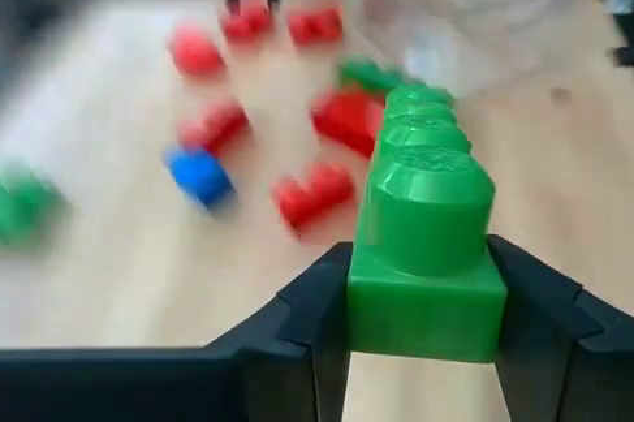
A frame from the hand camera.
Input: If this photo were flipped top-to-bottom, which side of the blue block at (x=197, y=169) would the green block at (x=425, y=291) be on: left or right?
A. right
B. left
Output: A
Input: If a sheet slid horizontally across the camera's lens and covered the blue block at (x=197, y=169) before the green block at (x=425, y=291), which side did it come in from, right or left?
A. right
B. left
Output: B
Input: If the green block at (x=425, y=291) and the blue block at (x=197, y=169) were towed in a line straight toward the camera, would the green block at (x=425, y=291) be in front?
A. yes
B. no
Output: A
Input: If this were one lens of a stereo pair, which would show the smaller disparity between left and right images: the blue block at (x=197, y=169) or the green block at (x=425, y=291)?
A. the green block
B. the blue block
Output: B
